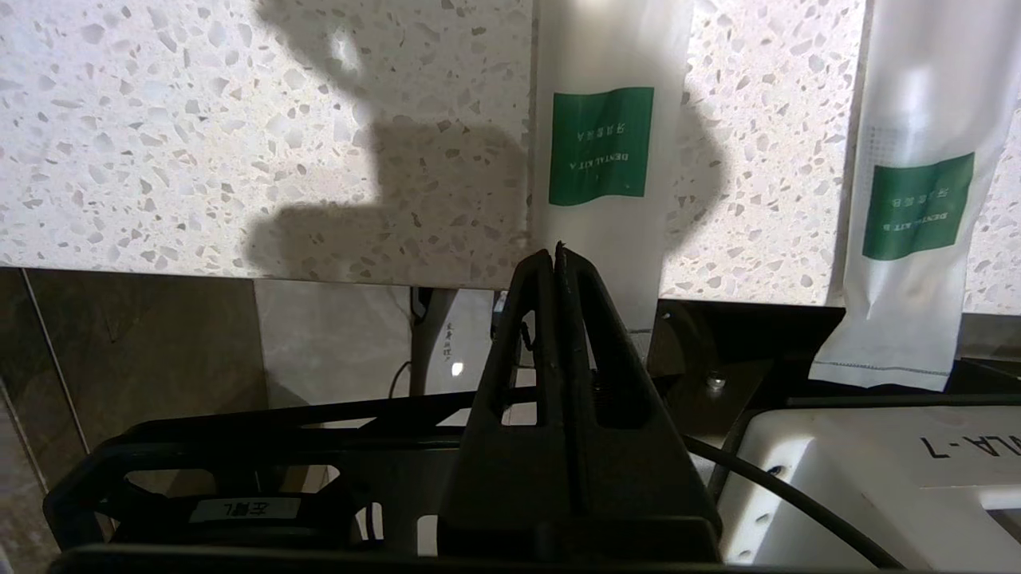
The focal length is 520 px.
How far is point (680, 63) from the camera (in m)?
0.130
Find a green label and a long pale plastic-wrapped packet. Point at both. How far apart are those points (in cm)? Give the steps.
Green label: pixel (601, 120), depth ≈ 13.0 cm
Long pale plastic-wrapped packet: pixel (944, 45), depth ≈ 12.8 cm
Difference in the image plane ≈ 8.6 cm
Depth difference = 13.0 - 12.8 = 0.2 cm
Straight-line distance = √(difference in the image plane² + depth difference²) = √(8.6² + 0.2²) = 8.6 cm
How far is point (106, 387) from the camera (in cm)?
59.9
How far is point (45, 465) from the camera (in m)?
0.507
